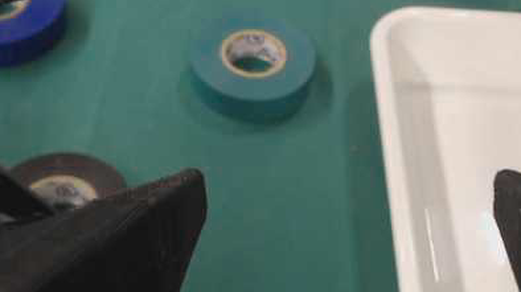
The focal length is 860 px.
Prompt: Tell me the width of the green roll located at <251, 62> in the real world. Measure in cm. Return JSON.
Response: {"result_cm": 6.5}

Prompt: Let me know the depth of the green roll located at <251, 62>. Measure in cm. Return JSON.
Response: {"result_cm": 48.6}

